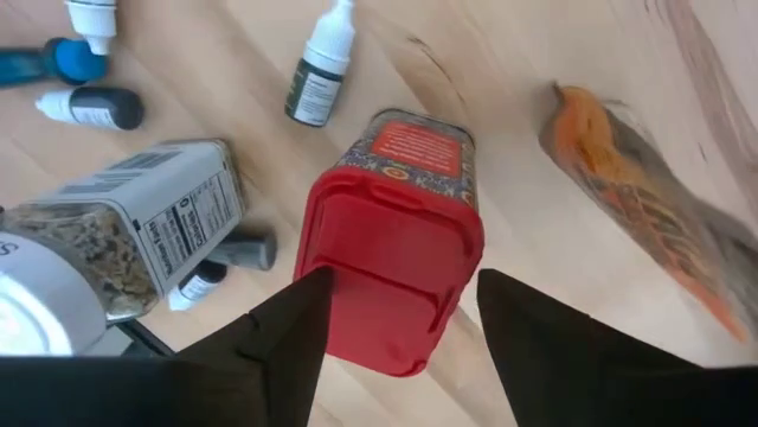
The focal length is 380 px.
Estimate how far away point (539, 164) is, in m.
0.165
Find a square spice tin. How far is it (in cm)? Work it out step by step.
Position in the image: (396, 278)
Endpoints: (304, 211), (476, 269)
Size in pixels = √((476 − 304)² + (269 − 211)²) = 182 px
True size ≈ 5.1 cm
Depth = focal length × true size ÷ size in pixels = 380 × 5.1 ÷ 182 = 10.6 cm
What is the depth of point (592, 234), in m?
0.176
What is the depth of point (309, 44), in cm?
14.7
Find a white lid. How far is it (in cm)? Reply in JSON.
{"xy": [45, 299], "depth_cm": 10.2}
